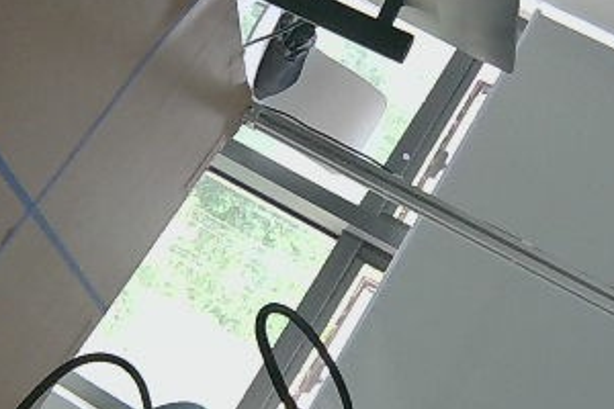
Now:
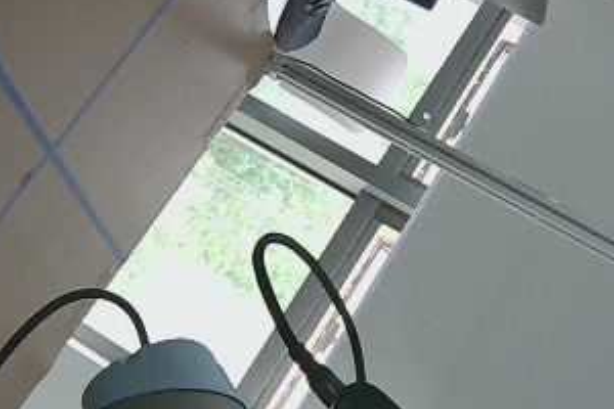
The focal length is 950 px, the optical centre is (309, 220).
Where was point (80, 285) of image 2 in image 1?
[68, 339]
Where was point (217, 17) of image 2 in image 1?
[195, 72]
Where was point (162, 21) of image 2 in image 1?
[140, 79]
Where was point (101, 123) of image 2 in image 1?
[81, 179]
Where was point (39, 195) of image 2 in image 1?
[21, 250]
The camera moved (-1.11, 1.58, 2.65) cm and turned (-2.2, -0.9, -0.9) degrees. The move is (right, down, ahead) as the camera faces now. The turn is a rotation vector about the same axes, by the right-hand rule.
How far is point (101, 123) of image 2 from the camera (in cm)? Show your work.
In image 1: (81, 179)
Lens distortion: small
Corrected for the turn = (81, 179) rotated by (2.2, 0.9, 0.9) degrees = (97, 139)
Parallax in y = 139 - 123 = 16 px
Pixels from centre = 139 - 220 = -81 px
Depth = (focal length * move down - pixels from centre * move ahead) / parallax = (950 * 1.58 - (-81) * 2.65) / 16 = (1501 - (-214.65)) / 16 = 1715.65 / 16 = 107.2 cm
